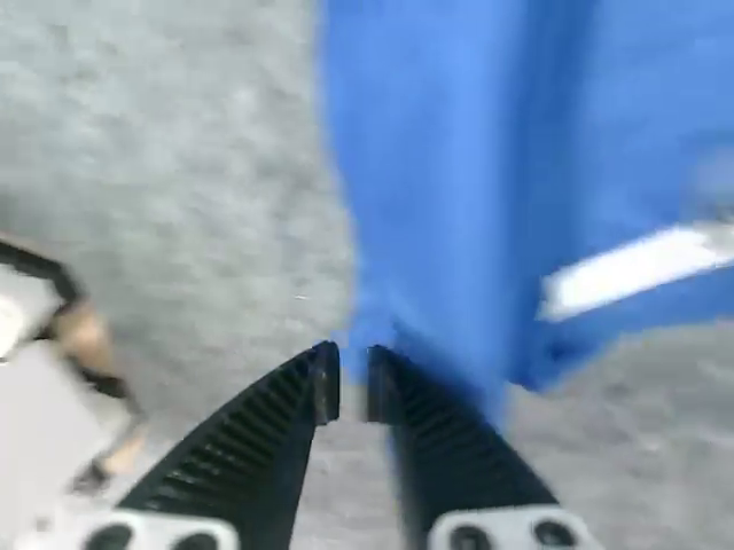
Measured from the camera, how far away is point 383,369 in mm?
130

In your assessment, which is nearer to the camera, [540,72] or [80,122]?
[540,72]

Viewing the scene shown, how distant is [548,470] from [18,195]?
194 millimetres

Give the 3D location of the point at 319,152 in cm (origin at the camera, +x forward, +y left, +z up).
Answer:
(13.5, 1.5, 3.2)

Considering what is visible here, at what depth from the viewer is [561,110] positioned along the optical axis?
117 mm

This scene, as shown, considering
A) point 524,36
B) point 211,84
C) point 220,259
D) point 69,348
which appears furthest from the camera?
point 69,348

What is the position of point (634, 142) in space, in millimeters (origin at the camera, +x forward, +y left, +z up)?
(118, -58, 30)

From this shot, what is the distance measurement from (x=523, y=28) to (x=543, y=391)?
10.0 centimetres

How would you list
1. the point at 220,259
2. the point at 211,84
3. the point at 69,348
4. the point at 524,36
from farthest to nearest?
1. the point at 69,348
2. the point at 220,259
3. the point at 211,84
4. the point at 524,36

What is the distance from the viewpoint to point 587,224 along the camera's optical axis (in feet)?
0.420

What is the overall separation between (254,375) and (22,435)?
0.075 m

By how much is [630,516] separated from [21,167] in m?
0.226

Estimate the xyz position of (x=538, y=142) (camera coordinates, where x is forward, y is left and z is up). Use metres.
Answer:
(0.121, -0.038, 0.031)

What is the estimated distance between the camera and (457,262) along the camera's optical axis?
0.137 meters

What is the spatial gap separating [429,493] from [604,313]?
0.259 feet

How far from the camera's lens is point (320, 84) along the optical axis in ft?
0.414

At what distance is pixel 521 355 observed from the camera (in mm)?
147

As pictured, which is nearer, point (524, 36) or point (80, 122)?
point (524, 36)

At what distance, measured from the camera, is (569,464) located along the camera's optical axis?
17.0 cm

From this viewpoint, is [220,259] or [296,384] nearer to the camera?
[296,384]

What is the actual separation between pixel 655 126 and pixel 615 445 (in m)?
0.098

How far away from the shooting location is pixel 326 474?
200mm

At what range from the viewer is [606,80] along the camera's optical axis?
0.113 metres
